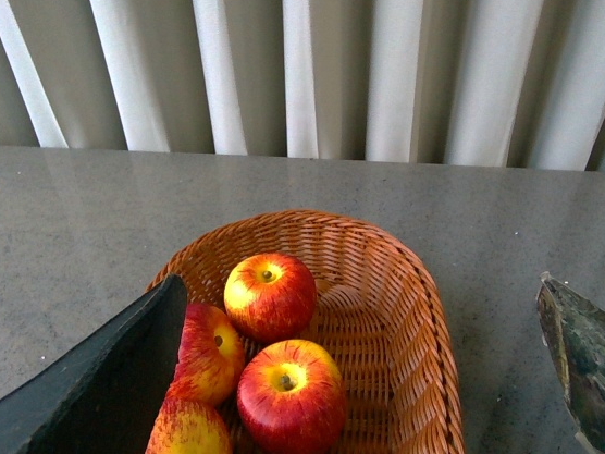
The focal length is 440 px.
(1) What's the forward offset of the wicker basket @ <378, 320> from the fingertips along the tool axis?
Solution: 203 mm
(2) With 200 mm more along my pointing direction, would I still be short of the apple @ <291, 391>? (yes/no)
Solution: No
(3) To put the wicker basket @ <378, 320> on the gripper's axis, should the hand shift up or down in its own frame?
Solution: Down
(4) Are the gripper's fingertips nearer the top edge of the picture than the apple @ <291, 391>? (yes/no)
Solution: Yes
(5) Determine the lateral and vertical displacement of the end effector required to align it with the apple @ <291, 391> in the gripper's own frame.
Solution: 25 mm left, 161 mm down
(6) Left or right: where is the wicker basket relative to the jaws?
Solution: Right
